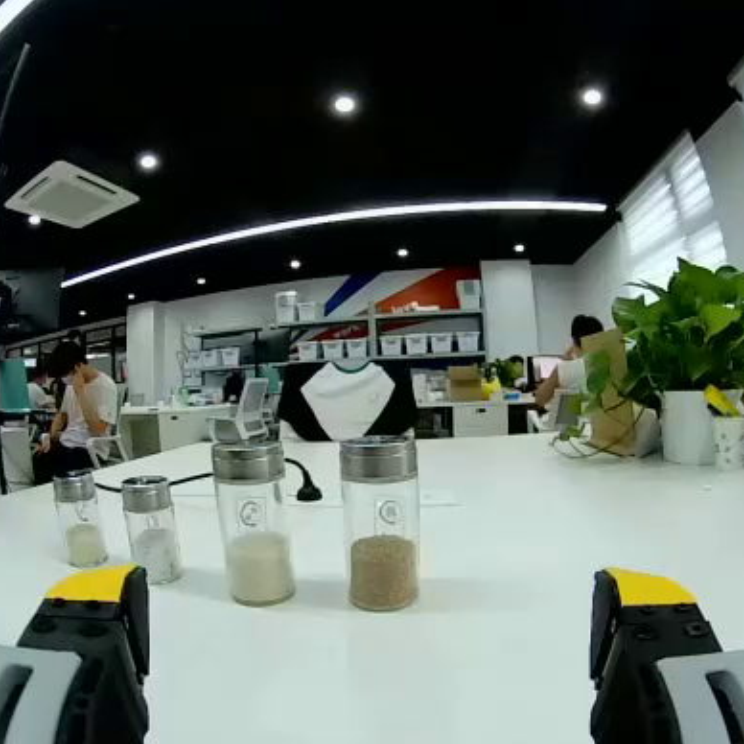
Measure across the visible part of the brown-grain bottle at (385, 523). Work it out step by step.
Real span ≈ 5.3 cm
Endpoints: (343, 526), (419, 521)
Apparent span = √((419 - 343)² + (526 - 521)²) = 76 px
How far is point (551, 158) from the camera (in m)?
2.900
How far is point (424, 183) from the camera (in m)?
3.527
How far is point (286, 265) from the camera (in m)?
5.225
